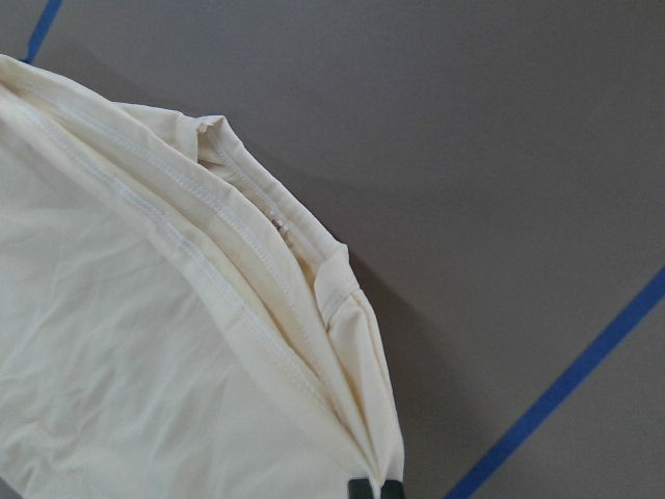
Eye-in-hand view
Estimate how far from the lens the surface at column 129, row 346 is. It's 30.3 cm away.
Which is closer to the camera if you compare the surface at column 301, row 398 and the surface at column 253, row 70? The surface at column 301, row 398, it seems.
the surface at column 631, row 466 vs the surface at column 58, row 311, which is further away The more distant is the surface at column 58, row 311.
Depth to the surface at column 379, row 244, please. Estimated at 28.4 cm.
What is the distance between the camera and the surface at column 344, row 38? Estimated at 27.8 cm.
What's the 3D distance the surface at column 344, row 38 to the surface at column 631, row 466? Straight line: 28.7 cm.
